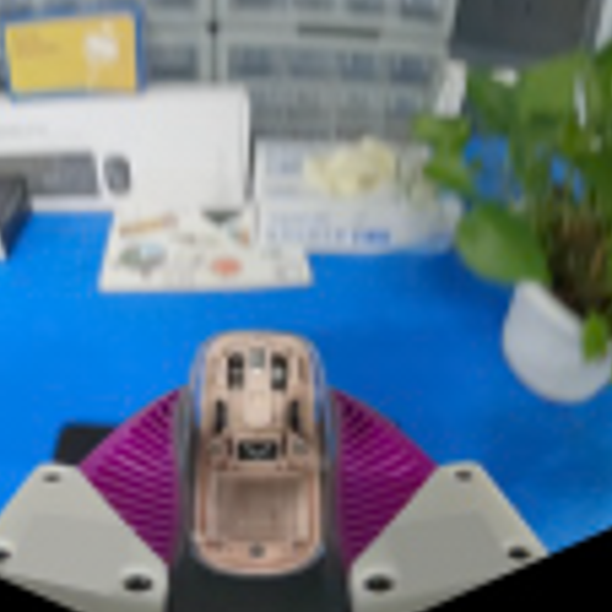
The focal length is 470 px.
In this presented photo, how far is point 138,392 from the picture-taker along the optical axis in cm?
36.2

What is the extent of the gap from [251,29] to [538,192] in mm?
348

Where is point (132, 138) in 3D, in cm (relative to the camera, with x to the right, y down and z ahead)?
(-18.5, -17.6, 46.1)

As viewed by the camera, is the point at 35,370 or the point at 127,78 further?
the point at 127,78

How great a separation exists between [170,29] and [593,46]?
2.488 feet

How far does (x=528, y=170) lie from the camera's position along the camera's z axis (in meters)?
0.355

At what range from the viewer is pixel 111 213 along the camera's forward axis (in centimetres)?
51.9

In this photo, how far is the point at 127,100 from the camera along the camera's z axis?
1.409ft

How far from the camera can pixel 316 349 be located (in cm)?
41.7

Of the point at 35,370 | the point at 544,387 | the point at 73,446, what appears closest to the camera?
the point at 73,446

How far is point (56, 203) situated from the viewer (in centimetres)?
50.3

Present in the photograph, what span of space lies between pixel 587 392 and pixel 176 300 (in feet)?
1.308

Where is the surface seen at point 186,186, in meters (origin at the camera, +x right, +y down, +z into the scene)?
(-0.135, -0.134, 0.517)

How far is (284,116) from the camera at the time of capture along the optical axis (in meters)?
0.548

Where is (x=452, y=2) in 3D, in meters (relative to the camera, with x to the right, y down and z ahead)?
(0.188, -0.348, 0.462)

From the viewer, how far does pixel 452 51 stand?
657mm

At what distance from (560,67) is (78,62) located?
1.433ft

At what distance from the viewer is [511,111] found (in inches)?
13.32

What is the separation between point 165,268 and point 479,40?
605mm

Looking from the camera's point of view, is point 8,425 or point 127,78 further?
point 127,78

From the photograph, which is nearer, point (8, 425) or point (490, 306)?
point (8, 425)

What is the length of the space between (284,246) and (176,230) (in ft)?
0.403

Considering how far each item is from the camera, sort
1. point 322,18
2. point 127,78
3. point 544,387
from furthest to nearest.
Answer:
point 322,18 → point 127,78 → point 544,387
